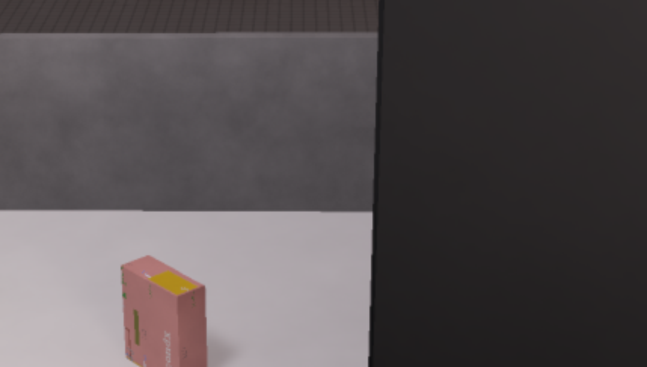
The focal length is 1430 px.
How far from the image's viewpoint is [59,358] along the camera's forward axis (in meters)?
1.190

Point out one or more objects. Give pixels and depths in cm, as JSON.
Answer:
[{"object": "box", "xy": [165, 322], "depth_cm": 113.2}]

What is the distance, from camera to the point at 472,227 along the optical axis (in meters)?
0.812

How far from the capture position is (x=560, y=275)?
816mm

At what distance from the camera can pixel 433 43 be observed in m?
0.774
